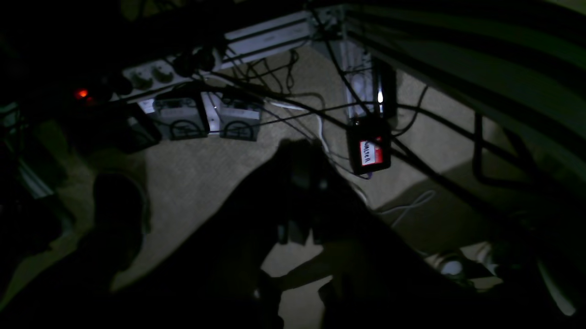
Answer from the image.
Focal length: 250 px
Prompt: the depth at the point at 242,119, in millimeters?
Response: 581 mm

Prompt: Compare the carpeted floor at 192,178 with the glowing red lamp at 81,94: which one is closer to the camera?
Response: the glowing red lamp

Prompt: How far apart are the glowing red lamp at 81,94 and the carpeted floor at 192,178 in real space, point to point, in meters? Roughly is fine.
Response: 0.34 m

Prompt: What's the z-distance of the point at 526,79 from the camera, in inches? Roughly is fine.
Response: 6 in

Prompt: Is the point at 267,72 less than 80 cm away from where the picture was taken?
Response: yes

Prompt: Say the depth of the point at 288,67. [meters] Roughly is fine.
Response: 0.57 m

